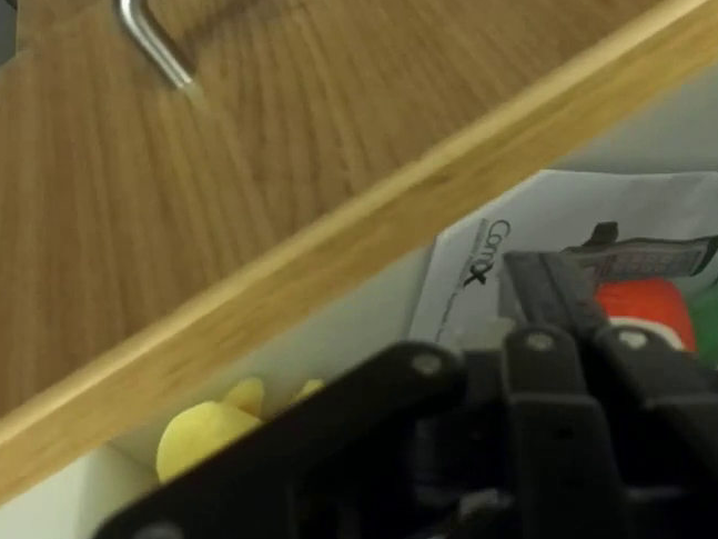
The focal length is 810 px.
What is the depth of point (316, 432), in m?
0.104
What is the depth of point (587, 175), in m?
0.322
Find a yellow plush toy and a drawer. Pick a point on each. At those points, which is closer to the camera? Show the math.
Yellow plush toy: at (214, 423), depth: about 30.8 cm
Drawer: at (66, 259), depth: about 17.3 cm
Compare the depths: 17.3 < 30.8
Closer to the camera: drawer
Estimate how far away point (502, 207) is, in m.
0.317
